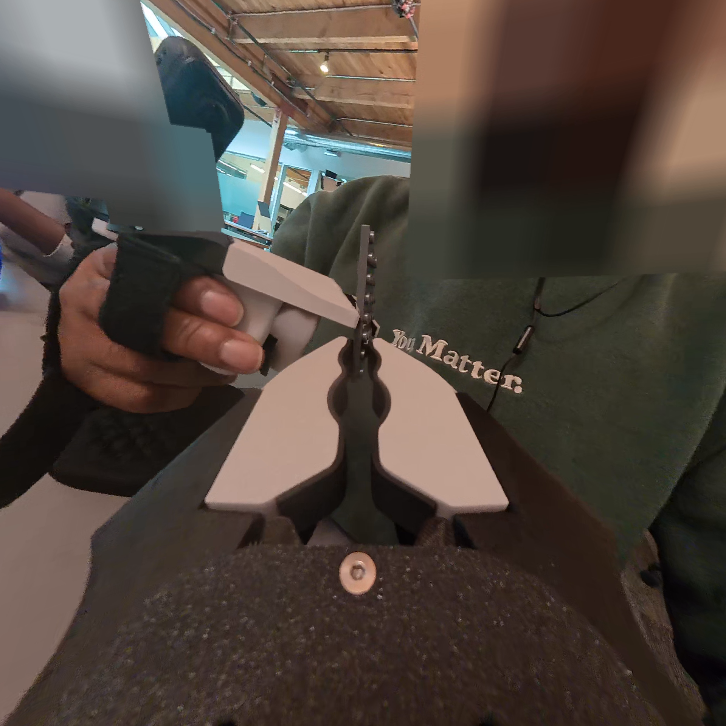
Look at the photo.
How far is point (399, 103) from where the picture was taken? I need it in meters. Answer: Somewhere near 4.170 meters.
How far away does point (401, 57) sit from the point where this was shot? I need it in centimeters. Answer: 369.1 centimeters.
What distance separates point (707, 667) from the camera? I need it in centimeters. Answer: Estimated at 17.7 centimeters.
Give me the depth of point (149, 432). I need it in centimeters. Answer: 27.0 centimeters, roughly.
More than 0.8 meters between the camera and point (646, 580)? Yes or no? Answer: Yes
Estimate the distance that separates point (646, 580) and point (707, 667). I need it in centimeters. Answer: They're about 145.5 centimeters apart.
